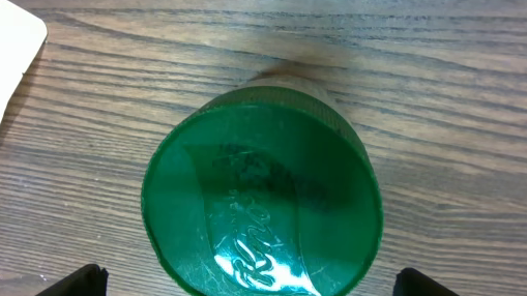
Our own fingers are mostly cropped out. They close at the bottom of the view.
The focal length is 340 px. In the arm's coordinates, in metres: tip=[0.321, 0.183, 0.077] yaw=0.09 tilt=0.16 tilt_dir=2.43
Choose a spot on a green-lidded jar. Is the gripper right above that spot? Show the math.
Green-lidded jar: pixel (262, 214)
Where the gripper would land: (258, 283)
Offset right in the image: about 0.001 m
Offset up in the image: about 0.022 m
Image right, in the arm's axes = (cos(yaw), sin(yaw)) = (cos(0.09), sin(0.09)) = (0.996, 0.090)
Image up, in the arm's axes = (-sin(yaw), cos(yaw)) = (-0.090, 0.996)
Move = offset right * image right + offset up * image up = 0.001 * (0.996, 0.090) + 0.022 * (-0.090, 0.996) = (-0.001, 0.022) m
Target = tip + move = (0.321, 0.183) + (-0.001, 0.022) = (0.320, 0.205) m
Distance to move = sqrt((-0.001)^2 + 0.022^2) = 0.022 m
Lined up (within 0.02 m)? 0.022 >= 0.02, so no
